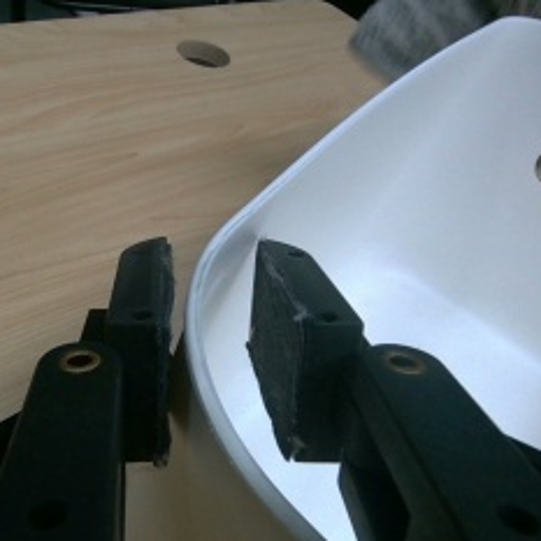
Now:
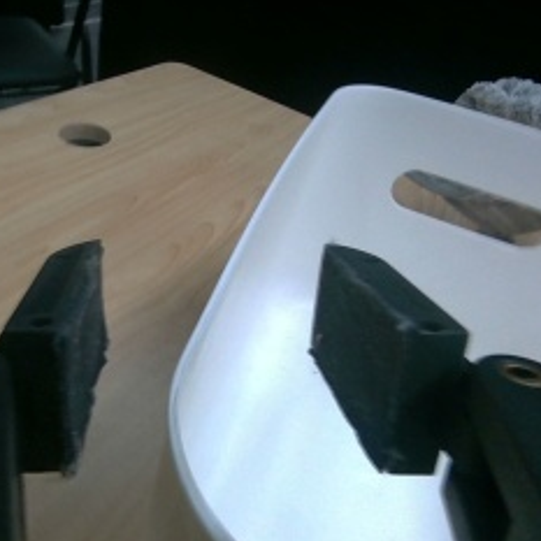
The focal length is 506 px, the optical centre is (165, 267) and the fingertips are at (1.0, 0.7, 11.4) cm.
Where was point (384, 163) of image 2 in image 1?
[531, 129]
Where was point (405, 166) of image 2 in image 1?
out of view
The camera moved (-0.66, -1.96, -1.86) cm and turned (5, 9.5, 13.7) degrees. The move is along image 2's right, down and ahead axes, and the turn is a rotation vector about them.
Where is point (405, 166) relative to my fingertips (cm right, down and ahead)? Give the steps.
Match in image 1: out of view, so can't triangulate
Depth by eye: about 28.2 cm
Right of the camera = (x - centre x) * depth / focal length = (405 - 165) * 28.2 / 506 = 13.4 cm
Down from the camera = (y - centre y) * depth / focal length = (166 - 267) * 28.2 / 506 = -5.6 cm
From the fingertips = (right, down, depth) - fingertips = (13.4, -5.6, 28.2) - (1.0, 0.7, 11.4) = (12.4, -6.3, 16.8) cm
Would the fingertips close on that exact spot? no
